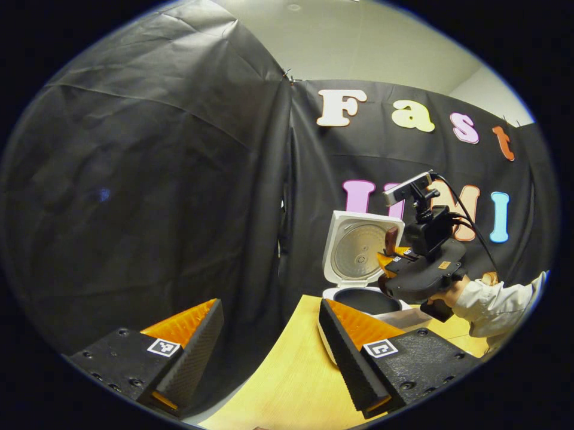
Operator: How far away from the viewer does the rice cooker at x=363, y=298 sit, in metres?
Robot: 0.505
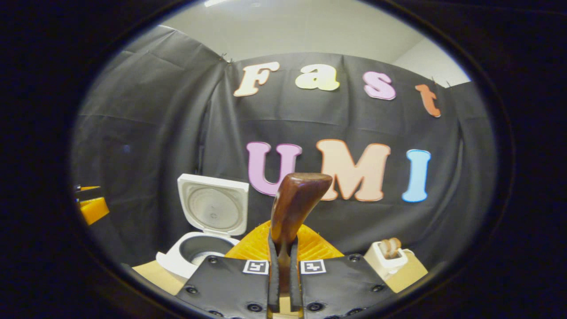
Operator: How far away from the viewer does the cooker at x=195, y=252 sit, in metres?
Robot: 0.310
